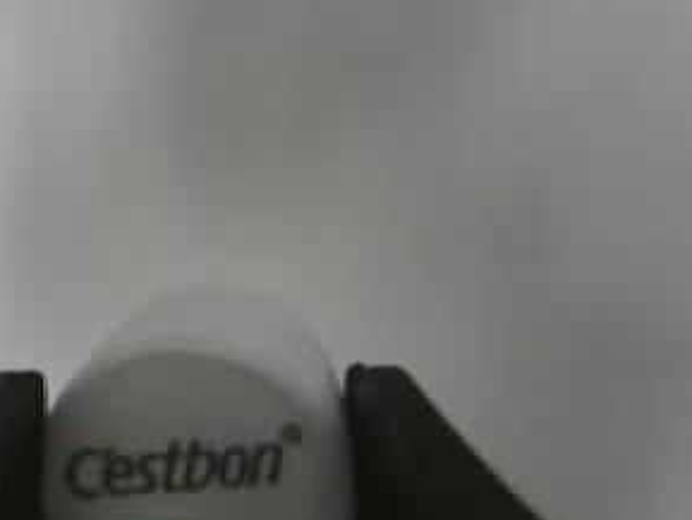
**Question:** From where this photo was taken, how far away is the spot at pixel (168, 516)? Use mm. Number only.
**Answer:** 104

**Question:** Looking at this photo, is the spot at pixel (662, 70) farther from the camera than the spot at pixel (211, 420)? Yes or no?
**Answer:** Yes

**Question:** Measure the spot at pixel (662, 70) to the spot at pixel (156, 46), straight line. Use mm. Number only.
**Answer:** 69

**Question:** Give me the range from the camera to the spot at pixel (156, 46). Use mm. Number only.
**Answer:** 156

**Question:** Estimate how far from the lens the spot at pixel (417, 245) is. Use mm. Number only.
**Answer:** 167

